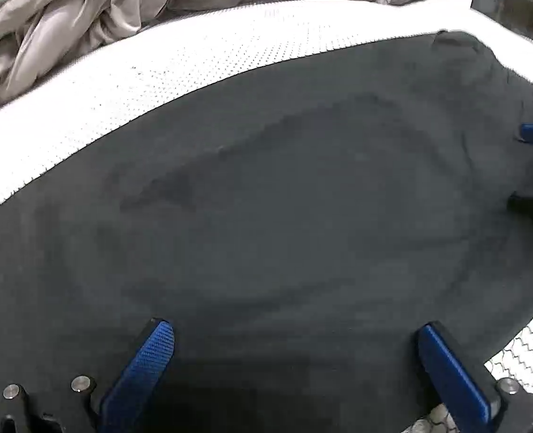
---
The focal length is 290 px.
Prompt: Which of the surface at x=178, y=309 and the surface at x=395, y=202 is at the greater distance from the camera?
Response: The surface at x=395, y=202

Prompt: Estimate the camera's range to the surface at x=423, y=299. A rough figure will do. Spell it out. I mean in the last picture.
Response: Five inches

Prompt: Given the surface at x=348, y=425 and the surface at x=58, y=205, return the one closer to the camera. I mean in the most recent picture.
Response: The surface at x=348, y=425

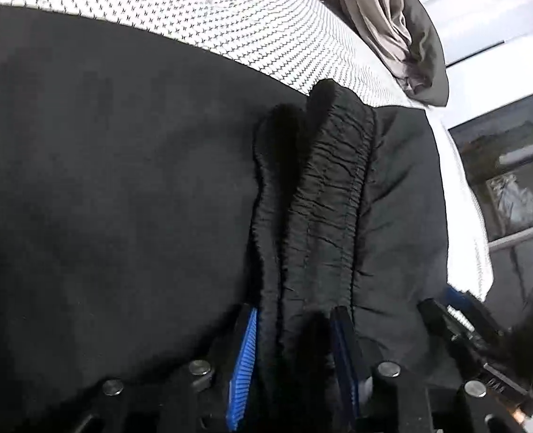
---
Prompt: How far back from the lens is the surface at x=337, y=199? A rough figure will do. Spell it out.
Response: Six inches

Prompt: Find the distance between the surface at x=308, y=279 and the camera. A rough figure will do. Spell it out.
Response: Five inches

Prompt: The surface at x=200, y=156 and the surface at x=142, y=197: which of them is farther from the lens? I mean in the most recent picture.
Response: The surface at x=200, y=156

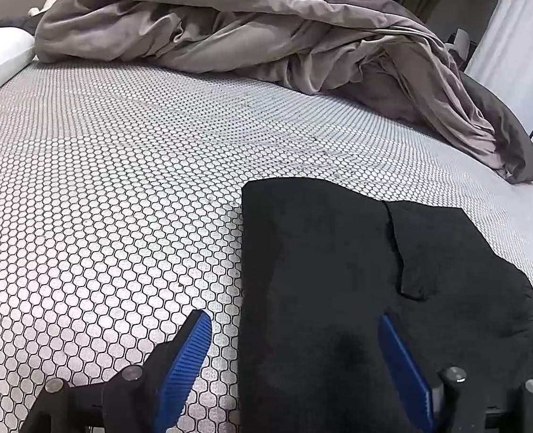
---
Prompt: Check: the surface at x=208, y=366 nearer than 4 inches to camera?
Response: Nope

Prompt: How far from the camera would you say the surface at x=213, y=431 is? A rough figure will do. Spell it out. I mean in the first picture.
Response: Four inches

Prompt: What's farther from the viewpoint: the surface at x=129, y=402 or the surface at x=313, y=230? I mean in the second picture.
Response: The surface at x=313, y=230

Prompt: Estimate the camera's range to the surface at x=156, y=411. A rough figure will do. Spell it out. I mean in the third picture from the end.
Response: Four inches

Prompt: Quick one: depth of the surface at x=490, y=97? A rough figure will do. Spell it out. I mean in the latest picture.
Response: Twenty-seven inches

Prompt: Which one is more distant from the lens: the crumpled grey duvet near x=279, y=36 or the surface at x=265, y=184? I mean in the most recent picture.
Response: The crumpled grey duvet near x=279, y=36

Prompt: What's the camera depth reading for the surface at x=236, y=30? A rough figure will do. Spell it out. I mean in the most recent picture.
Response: Eighteen inches

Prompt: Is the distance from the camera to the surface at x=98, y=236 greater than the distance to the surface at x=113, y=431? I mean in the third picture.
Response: Yep

